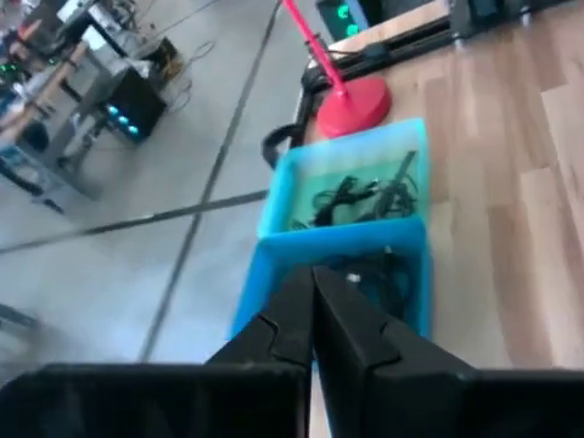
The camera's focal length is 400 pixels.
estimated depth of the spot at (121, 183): 3553 mm
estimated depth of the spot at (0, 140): 2946 mm
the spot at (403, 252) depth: 541 mm
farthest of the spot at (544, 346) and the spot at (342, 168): The spot at (342, 168)
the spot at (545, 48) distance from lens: 646 mm
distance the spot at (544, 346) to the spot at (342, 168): 410 mm
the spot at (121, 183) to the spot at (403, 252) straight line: 3492 mm
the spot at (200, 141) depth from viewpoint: 3226 mm
